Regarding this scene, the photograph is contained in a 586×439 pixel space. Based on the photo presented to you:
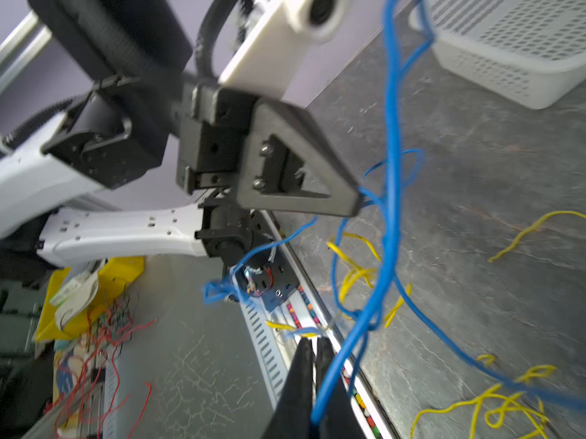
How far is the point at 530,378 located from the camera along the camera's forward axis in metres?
0.232

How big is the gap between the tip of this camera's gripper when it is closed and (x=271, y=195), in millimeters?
91

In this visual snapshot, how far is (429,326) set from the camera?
286 mm

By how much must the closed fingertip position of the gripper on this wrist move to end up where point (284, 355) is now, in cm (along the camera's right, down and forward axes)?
(-1.8, 14.7, 29.0)

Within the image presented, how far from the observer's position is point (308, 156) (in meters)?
0.140

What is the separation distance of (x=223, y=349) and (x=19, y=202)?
0.332m

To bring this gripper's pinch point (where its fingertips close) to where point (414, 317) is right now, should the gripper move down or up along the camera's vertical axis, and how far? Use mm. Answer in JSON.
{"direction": "down", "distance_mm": 70}

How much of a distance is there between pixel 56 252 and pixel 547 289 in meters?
0.584

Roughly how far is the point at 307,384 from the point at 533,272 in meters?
0.326

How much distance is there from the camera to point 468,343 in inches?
10.58

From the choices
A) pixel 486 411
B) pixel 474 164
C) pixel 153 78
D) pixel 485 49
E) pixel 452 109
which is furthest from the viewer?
pixel 452 109

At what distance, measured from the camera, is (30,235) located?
1.088ft

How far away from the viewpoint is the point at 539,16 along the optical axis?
14.19 inches

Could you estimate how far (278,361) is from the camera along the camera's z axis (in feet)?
1.273

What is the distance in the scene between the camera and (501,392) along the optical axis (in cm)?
24.0

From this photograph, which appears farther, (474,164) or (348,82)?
(348,82)

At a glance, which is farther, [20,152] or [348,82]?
[348,82]

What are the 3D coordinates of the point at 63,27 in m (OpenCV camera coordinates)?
(-0.142, -0.112, 0.162)

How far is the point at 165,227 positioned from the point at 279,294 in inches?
7.81

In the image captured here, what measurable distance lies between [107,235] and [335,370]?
383 mm

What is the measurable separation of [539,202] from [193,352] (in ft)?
1.929

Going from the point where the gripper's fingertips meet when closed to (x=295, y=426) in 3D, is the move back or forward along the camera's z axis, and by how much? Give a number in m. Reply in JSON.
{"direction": "back", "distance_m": 0.035}

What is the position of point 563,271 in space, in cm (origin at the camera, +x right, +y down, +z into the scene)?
(29.3, 5.3, 24.6)

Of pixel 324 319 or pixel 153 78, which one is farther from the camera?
pixel 324 319

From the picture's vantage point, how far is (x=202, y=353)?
1.552 feet

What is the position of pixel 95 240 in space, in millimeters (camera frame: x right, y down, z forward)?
(-259, 25, 349)

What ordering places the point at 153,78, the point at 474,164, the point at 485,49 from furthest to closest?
the point at 474,164 → the point at 485,49 → the point at 153,78
